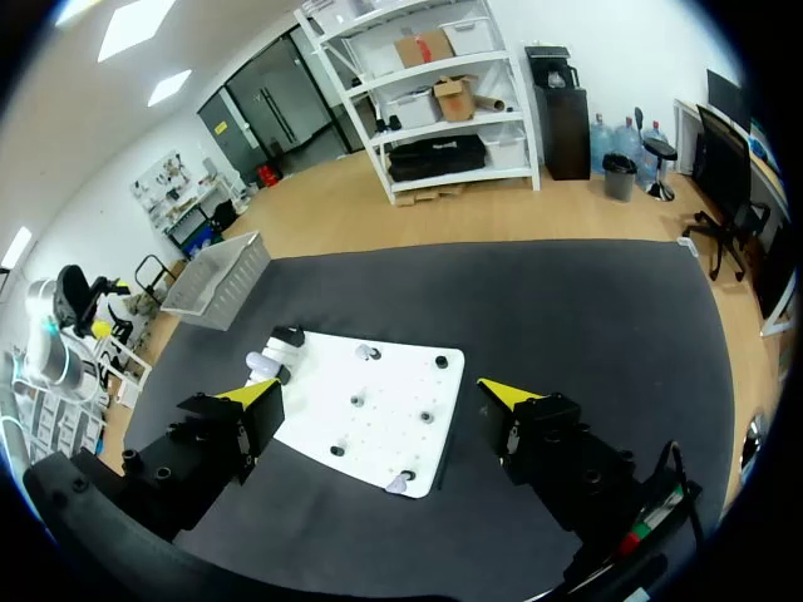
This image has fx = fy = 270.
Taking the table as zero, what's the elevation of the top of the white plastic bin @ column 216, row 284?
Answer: 8.4 cm
